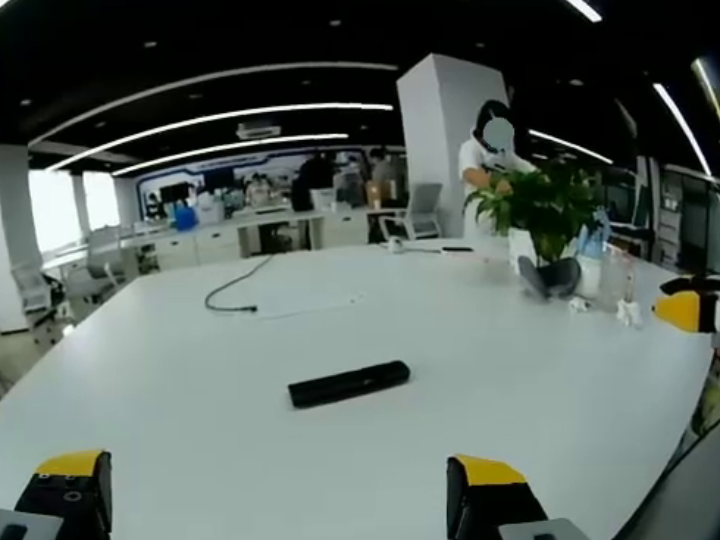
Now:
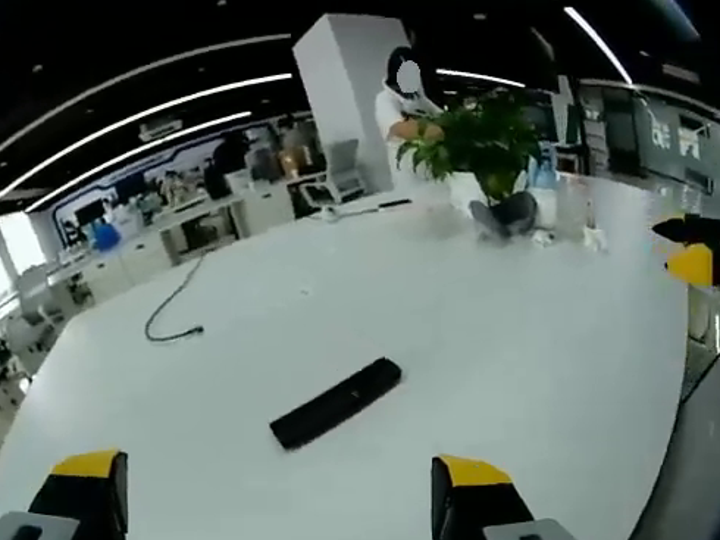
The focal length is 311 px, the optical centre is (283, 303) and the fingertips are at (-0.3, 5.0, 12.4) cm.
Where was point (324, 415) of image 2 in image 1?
[336, 389]
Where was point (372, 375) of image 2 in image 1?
[385, 371]
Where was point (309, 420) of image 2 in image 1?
[322, 389]
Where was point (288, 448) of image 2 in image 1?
[299, 407]
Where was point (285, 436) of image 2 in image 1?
[299, 397]
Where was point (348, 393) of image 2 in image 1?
[361, 379]
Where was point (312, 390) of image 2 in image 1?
[332, 372]
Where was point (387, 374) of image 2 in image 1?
[398, 373]
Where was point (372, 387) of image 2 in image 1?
[382, 379]
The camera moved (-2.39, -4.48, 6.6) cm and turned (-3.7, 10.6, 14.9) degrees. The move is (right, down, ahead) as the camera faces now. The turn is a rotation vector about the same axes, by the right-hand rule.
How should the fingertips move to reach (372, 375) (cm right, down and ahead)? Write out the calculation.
In image 1: (385, 371)
Lens distortion: small
Without the rotation = (385, 371) rotated by (3.7, -10.6, -14.9) degrees = (335, 328)
Disparity in y = 328 - 375 = -47 px
Pixels from centre = 328 - 303 = 25 px
Depth = (focal length × move down - pixels from centre × move ahead) / disparity = (311 × (-4.48) - 25 × 6.6) / (-47) = (-1393.28 - 165) / (-47) = -1558.28 / (-47) = 33.2 cm
Right of the camera ≈ 9.9 cm
Down from the camera ≈ 8.1 cm
Offset = (right, down, depth) - fingertips = (9.9, 8.1, 33.2) - (-0.3, 5.0, 12.4) = (10.2, 3.1, 20.8) cm
Between the fingers? no
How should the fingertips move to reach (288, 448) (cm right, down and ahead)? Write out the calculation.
In image 1: (299, 407)
Lens distortion: too large to triangulate
Depth by eye ≈ 28.0 cm
Right of the camera ≈ 0.5 cm
Down from the camera ≈ 14.0 cm
Offset = (right, down, depth) - fingertips = (0.5, 14.0, 28.0) - (-0.3, 5.0, 12.4) = (0.8, 9.0, 15.6) cm
Between the fingers? no
